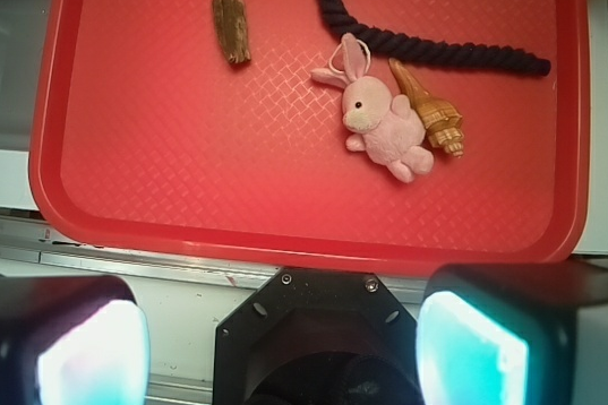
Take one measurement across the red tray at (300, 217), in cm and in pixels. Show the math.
Actual span ~ 42.0 cm
Edge pixels: (41, 82), (587, 82)
Span in pixels = 587 - 41 = 546 px
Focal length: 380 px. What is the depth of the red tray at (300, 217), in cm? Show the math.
Distance = focal length * actual span / span in pixels = 380 * 42.0 / 546 = 29.2 cm
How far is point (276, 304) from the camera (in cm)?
26.4
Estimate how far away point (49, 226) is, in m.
0.299
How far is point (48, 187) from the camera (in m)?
0.282
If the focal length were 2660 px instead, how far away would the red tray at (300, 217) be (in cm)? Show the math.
Distance = focal length * actual span / span in pixels = 2660 * 42.0 / 546 = 204.6 cm
